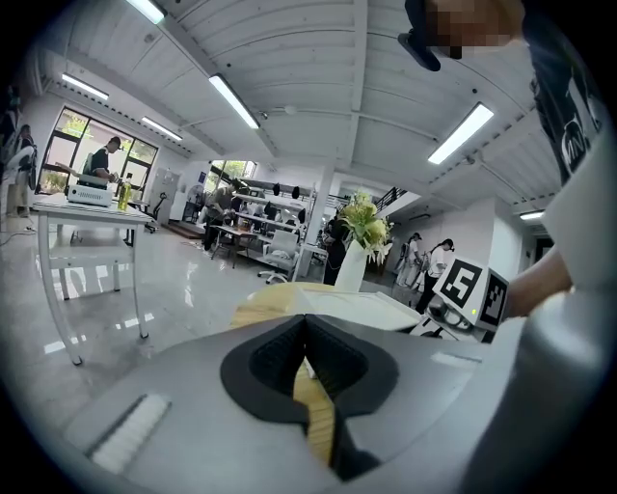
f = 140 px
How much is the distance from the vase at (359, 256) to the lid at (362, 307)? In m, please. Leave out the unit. 0.16
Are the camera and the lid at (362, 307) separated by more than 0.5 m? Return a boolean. false
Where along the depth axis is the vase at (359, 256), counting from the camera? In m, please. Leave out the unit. 0.40
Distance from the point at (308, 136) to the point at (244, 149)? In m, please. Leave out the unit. 2.20
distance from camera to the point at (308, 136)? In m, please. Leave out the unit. 2.74
